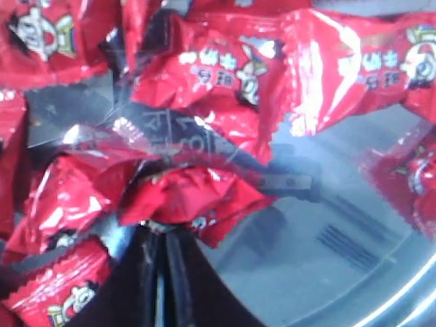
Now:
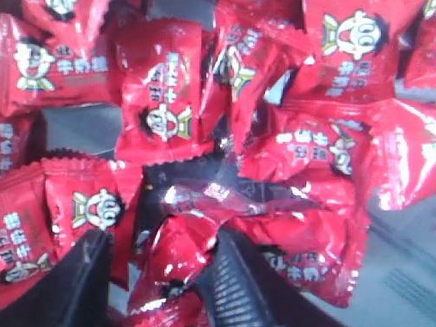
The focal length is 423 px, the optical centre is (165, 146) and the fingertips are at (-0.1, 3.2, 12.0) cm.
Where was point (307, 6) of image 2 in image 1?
out of view
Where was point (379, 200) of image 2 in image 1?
[291, 126]
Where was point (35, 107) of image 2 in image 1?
out of view
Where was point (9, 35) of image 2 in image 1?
out of view
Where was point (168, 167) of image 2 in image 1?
[57, 97]
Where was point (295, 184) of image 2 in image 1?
[198, 113]
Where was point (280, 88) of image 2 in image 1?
out of view
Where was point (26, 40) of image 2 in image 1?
out of view
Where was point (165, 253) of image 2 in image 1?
[54, 198]
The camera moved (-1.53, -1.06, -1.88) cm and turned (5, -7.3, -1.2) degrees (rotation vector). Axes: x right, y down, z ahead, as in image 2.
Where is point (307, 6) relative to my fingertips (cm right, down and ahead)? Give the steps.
In image 1: out of view, so can't triangulate
Depth by eye ≈ 11.4 cm
Right of the camera = (x - centre x) * depth / focal length = (307 - 165) * 11.4 / 423 = 3.8 cm
Down from the camera = (y - centre y) * depth / focal length = (6 - 146) * 11.4 / 423 = -3.8 cm
From the fingertips = (right, down, depth) - fingertips = (3.8, -3.8, 11.4) - (-0.1, 3.2, 12.0) = (3.9, -7.0, -0.6) cm
Would the fingertips close on that exact spot? no
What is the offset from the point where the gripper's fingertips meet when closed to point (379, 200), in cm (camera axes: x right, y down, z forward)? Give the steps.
In image 1: (291, 126)
Lens distortion: small
Without the rotation = (291, 126) rotated by (-5, 7.3, 1.2) degrees = (352, 166)
Parallax in y = 166 - 200 = -34 px
Pixels from centre = 166 - 146 = 20 px
Depth = (focal length * move down - pixels from centre * move ahead) / parallax = (423 * (-1.06) - 20 * (-1.88)) / (-34) = (-448.38 - (-37.6)) / (-34) = -410.78 / (-34) = 12.1 cm
Right of the camera = (x - centre x) * depth / focal length = (379 - 165) * 12.1 / 423 = 6.1 cm
Down from the camera = (y - centre y) * depth / focal length = (200 - 146) * 12.1 / 423 = 1.5 cm
From the fingertips = (right, down, depth) - fingertips = (6.1, 1.5, 12.1) - (-0.1, 3.2, 12.0) = (6.2, -1.7, 0.1) cm
Would the fingertips close on that exact spot? no
